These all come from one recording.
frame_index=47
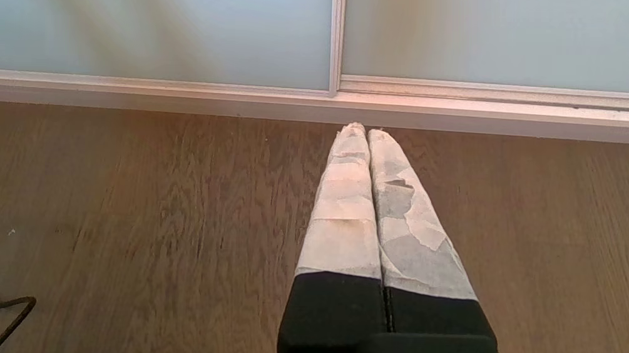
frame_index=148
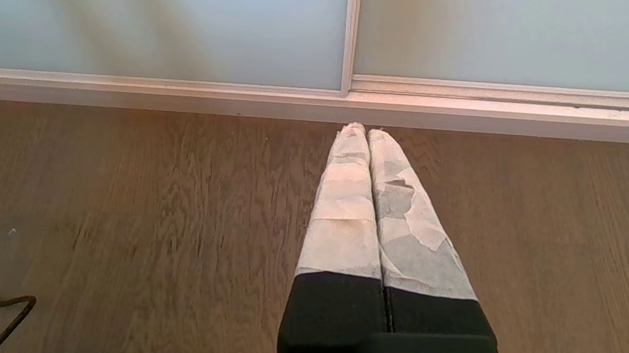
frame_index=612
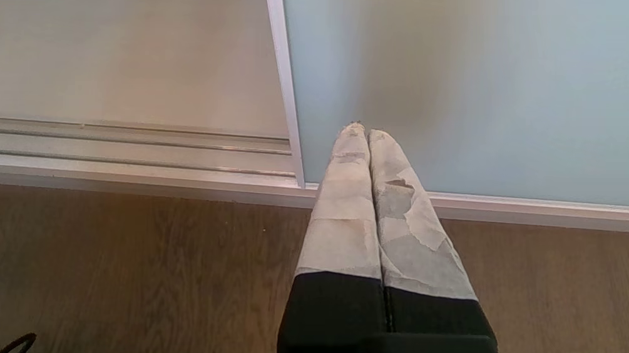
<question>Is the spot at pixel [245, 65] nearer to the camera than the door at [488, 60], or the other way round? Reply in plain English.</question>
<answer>The door at [488, 60] is nearer.</answer>
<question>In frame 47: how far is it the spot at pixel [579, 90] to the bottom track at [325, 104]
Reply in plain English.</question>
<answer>Estimated: 454 millimetres.</answer>
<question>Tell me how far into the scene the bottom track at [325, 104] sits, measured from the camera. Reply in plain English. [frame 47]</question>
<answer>The bottom track at [325, 104] sits about 775 millimetres away.</answer>
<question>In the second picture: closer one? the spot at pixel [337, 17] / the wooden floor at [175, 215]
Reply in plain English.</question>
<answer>The nearer one is the spot at pixel [337, 17].</answer>
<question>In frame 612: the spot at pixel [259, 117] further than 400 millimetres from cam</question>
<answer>yep</answer>
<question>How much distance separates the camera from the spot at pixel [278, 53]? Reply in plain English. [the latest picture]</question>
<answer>Estimated at 391 millimetres.</answer>
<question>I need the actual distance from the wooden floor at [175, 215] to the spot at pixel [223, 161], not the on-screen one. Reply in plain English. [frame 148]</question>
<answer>Roughly 134 millimetres in a straight line.</answer>
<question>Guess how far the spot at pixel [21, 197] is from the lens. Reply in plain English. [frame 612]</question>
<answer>764 millimetres, roughly.</answer>
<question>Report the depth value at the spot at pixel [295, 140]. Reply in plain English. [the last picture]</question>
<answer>542 millimetres, roughly.</answer>
